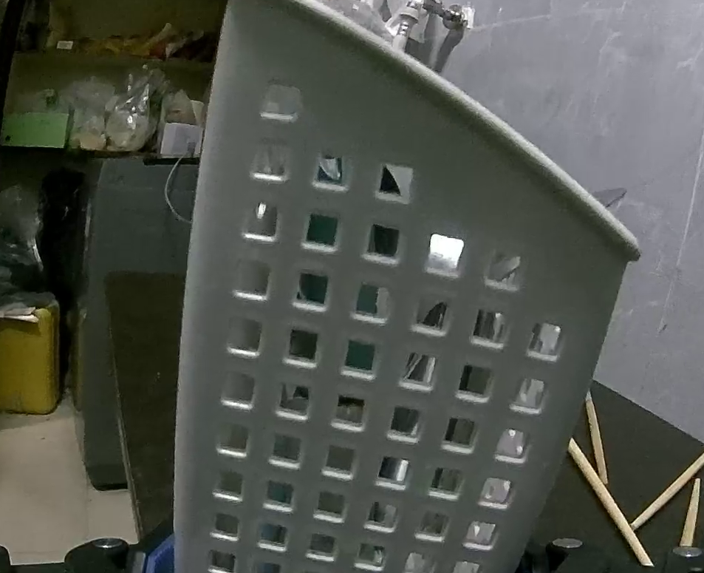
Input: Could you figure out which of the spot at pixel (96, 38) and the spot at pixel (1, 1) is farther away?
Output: That would be the spot at pixel (96, 38).
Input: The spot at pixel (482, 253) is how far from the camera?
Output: Approximately 8.2 centimeters.
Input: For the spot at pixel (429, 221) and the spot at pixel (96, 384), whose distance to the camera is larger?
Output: Looks like the spot at pixel (96, 384).
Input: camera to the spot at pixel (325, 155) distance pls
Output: Roughly 8.1 centimeters from the viewpoint.
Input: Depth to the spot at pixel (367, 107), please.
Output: The spot at pixel (367, 107) sits about 8.0 centimeters away.
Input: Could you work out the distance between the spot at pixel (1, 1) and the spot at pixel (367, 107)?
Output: My estimate is 175.7 centimeters.
